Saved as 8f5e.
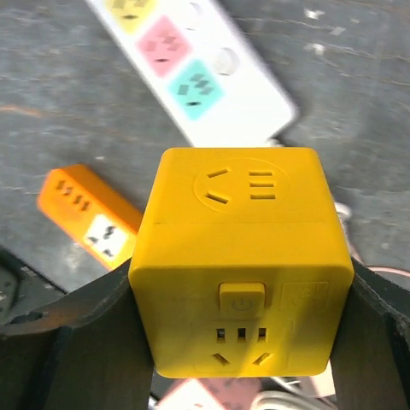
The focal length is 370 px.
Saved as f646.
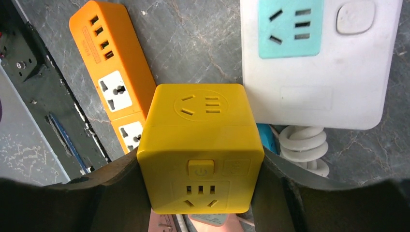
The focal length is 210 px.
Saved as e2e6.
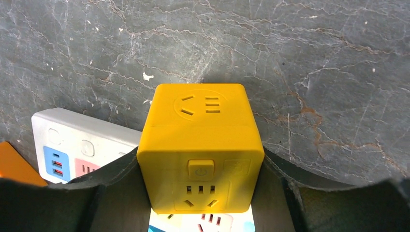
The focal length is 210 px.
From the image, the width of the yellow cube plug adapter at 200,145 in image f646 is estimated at 5.6 cm.
